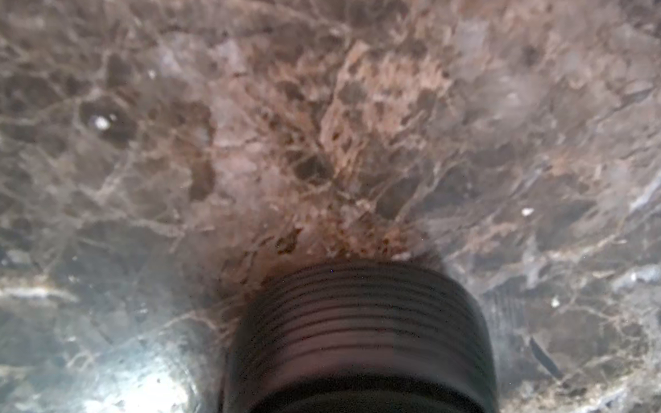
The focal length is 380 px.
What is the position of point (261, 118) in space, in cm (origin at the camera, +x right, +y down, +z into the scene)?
(-1.4, -1.7, 8.2)

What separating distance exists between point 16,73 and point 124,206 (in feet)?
0.097

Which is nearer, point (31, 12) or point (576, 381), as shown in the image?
point (31, 12)

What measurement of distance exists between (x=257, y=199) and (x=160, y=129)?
24mm

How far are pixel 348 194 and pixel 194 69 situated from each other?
0.131 ft

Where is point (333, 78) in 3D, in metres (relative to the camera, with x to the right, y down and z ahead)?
(0.001, -0.025, 0.081)

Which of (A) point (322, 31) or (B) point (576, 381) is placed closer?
(A) point (322, 31)

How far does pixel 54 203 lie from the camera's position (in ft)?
0.270

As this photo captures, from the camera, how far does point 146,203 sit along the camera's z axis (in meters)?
0.084

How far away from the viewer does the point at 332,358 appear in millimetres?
67

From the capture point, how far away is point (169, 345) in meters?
0.091

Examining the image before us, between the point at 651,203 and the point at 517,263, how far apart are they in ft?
0.124

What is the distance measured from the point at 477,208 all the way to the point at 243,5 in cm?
6.6

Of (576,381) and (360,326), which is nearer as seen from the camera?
(360,326)

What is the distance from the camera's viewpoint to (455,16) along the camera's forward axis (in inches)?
3.17

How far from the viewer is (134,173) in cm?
8.2

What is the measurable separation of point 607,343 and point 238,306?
0.331ft

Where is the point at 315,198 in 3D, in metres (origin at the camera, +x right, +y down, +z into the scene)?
(-0.003, -0.002, 0.086)

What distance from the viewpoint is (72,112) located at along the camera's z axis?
79 mm

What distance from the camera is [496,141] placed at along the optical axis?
0.087 m

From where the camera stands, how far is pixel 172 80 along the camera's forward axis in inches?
3.10
